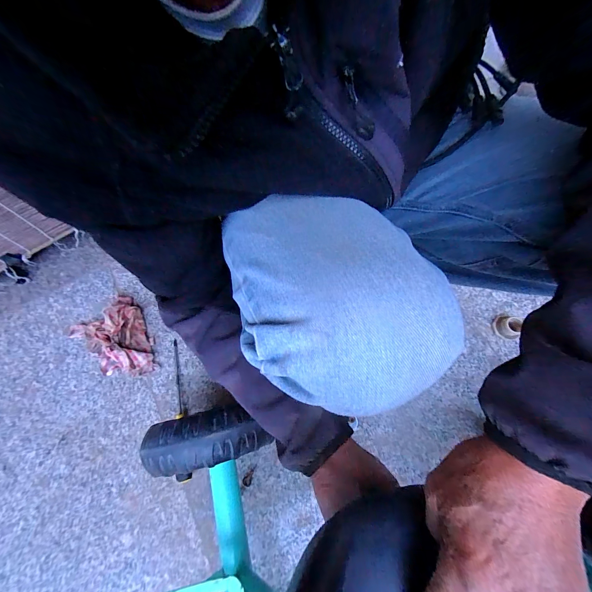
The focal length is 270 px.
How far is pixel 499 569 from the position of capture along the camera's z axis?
147 millimetres

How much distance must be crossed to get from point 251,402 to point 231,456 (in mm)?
79

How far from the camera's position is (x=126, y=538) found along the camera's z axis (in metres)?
0.45

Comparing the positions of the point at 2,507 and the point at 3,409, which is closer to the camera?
the point at 2,507

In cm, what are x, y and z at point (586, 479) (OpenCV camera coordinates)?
(14.4, 9.1, 13.3)

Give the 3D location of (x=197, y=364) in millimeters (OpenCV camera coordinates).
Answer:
(-199, 139, 541)

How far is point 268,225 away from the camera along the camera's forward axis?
197mm

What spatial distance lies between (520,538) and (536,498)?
2.3 centimetres

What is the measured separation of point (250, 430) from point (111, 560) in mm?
382

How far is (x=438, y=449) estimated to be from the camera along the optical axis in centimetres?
47.0

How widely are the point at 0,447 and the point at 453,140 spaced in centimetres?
89.0

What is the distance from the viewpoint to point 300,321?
145 mm

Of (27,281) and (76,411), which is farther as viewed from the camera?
(27,281)

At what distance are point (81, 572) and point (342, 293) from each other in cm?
66.0

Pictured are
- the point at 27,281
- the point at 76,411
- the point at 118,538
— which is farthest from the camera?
the point at 27,281

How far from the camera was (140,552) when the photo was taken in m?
0.45

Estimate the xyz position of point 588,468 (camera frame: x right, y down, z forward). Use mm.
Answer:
(139, 82, 128)

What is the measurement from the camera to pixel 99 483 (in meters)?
0.48

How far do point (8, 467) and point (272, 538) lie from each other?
0.50m

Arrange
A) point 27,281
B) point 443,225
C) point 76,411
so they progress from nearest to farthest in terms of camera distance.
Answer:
point 443,225 → point 76,411 → point 27,281

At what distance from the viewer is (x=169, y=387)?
530mm

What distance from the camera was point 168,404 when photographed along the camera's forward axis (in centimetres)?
51.9

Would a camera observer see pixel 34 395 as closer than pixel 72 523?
No
